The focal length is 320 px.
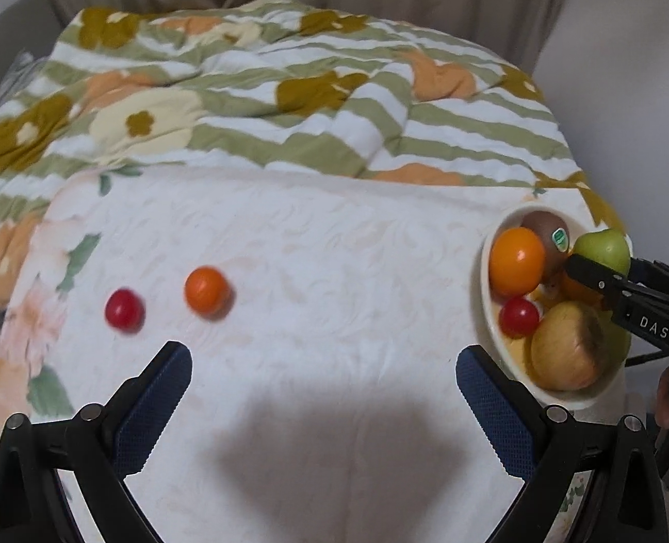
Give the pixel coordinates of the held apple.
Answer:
(604, 249)

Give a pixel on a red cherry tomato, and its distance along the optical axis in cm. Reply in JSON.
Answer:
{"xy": [519, 316], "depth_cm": 21.7}

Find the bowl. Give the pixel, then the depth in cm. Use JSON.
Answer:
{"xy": [488, 275], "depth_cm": 22.7}

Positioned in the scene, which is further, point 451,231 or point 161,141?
point 161,141

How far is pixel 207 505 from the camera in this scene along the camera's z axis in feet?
0.549

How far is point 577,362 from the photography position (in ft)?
0.556

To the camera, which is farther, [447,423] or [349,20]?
[349,20]

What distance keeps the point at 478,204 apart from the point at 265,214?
0.715ft

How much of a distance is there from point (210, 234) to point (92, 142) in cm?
54.4

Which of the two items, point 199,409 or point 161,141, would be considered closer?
point 199,409

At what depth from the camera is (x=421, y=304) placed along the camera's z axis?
24.8cm

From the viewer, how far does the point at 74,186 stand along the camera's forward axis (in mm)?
265

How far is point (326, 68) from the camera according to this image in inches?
25.50

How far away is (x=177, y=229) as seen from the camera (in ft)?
0.840

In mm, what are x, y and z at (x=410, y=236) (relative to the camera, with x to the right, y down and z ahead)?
(67, -31, 273)

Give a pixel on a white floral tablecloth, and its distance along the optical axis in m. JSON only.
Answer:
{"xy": [302, 249], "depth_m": 0.258}

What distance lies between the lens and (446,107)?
26.02 inches

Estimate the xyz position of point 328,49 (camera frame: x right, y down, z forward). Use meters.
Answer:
(-0.013, -0.597, 0.705)

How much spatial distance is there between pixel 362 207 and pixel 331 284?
0.080 m

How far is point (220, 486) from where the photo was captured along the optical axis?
0.576 feet

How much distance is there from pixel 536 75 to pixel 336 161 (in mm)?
1094
